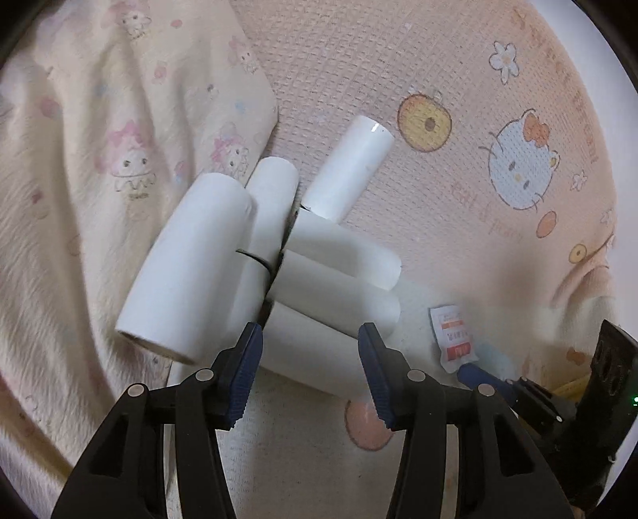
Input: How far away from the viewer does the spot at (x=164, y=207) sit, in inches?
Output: It's roughly 4.4 in from the lens.
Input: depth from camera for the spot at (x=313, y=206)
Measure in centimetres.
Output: 20.2 cm or so.
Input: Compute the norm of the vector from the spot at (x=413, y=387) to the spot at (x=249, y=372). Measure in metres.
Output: My estimate is 0.062 m.
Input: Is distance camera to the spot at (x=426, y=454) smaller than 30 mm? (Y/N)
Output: N.
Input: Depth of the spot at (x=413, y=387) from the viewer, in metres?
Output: It's about 0.071 m away.
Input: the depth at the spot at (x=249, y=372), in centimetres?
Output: Roughly 8.9 cm.
